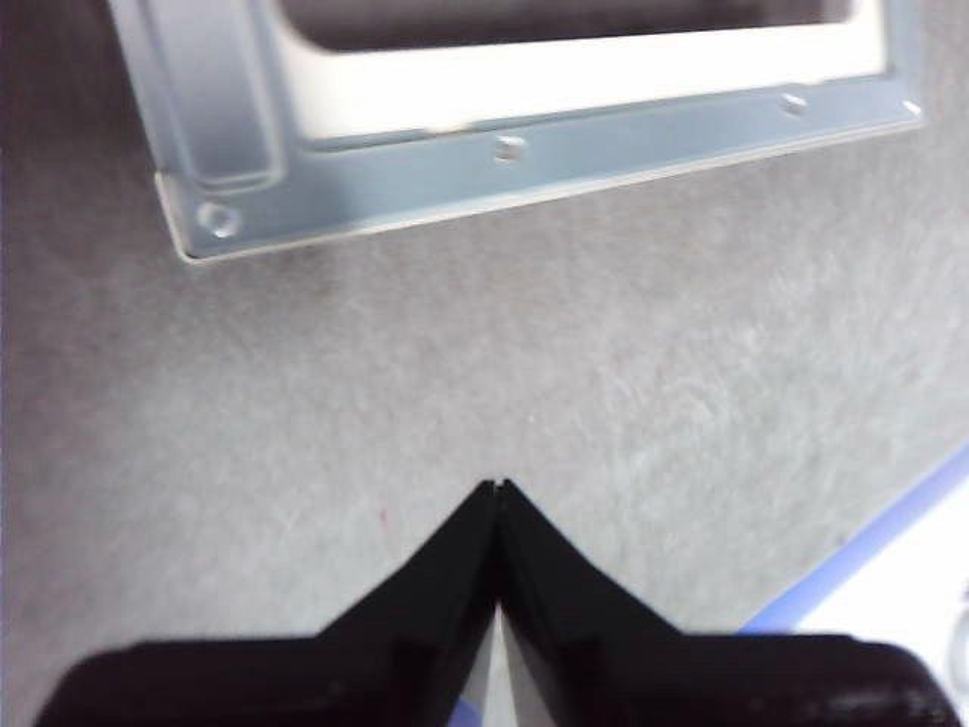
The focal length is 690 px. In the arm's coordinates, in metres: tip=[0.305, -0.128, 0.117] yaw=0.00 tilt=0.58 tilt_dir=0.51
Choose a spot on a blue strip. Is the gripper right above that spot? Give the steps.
Blue strip: at (782, 614)
Going straight down, the gripper lands at: (329, 433)
Gap right in the picture ≈ 0.252 m
Gap up in the picture ≈ -0.128 m
Picture right, in the arm's axes = (cos(yaw), sin(yaw)) = (cos(0.00), sin(0.00)) = (1.000, 0.000)
Picture up, in the arm's axes = (-sin(yaw), cos(yaw)) = (0.000, 1.000)
Move = gap right × picture right + gap up × picture up = 0.252 × (1.000, 0.000) + (-0.128) × (0.000, 1.000) = (0.252, -0.128) m
Goal = tip + move = (0.305, -0.128) + (0.252, -0.128) = (0.557, -0.256) m
Length of the move = √(0.252² + (-0.128)²) = 0.283 m
Lined up (within 0.02 m)? 0.283 ≥ 0.02, so no
